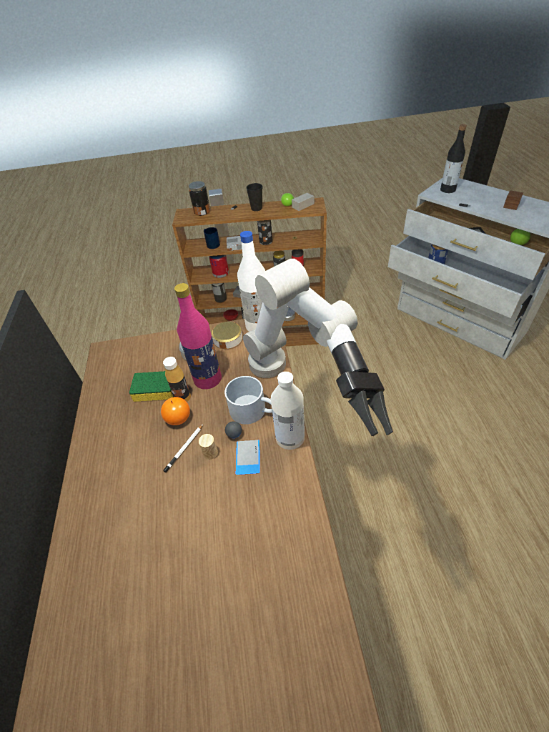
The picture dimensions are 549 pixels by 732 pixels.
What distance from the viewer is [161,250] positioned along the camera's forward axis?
3.360 metres

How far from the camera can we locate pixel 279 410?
86.4 centimetres

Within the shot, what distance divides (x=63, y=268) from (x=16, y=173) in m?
2.271

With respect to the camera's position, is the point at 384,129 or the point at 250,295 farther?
the point at 384,129

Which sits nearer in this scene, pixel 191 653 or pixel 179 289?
pixel 191 653

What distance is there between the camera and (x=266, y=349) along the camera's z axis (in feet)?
3.443

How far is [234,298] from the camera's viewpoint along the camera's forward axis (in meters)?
2.332

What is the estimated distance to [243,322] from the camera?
4.192 feet

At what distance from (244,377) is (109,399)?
0.376 m

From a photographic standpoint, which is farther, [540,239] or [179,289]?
[540,239]

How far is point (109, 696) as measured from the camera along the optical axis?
683mm

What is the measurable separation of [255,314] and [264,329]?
213mm

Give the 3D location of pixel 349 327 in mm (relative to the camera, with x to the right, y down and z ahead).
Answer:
(168, -87, 942)

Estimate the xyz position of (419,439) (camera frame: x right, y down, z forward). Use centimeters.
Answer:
(69.8, 35.7, 203.8)

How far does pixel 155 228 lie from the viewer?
11.834 ft

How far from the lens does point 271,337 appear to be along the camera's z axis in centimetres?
100.7

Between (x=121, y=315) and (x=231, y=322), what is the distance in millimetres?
1864
